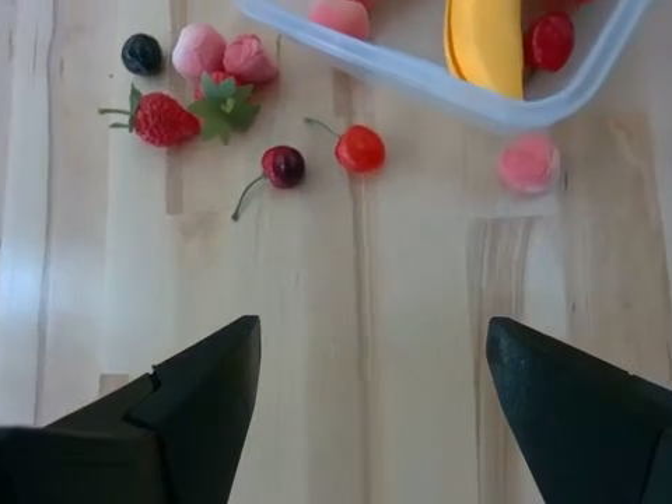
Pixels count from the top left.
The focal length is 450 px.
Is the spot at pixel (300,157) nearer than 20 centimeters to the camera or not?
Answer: No
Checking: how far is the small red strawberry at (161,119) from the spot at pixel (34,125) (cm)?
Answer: Around 12.5 centimeters
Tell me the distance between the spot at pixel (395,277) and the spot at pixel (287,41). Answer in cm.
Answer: Around 15.4 centimeters
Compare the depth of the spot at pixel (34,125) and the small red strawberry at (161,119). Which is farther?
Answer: The spot at pixel (34,125)
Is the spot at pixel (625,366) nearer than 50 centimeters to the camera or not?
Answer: Yes
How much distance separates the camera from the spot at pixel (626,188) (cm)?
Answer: Around 21.3 centimeters
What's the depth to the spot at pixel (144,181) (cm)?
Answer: Around 28.3 centimeters
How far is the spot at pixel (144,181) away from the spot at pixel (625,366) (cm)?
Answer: Around 28.0 centimeters
